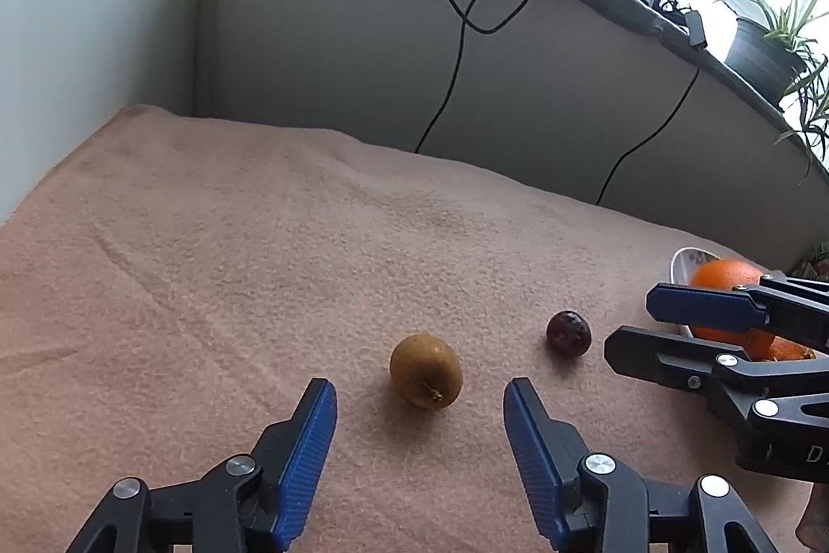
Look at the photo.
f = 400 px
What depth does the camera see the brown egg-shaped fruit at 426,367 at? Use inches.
5.7 inches
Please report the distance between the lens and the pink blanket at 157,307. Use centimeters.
14.6 centimeters
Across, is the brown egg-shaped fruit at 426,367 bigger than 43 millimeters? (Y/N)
N
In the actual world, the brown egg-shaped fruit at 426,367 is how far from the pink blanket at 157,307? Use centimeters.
11.7 centimeters
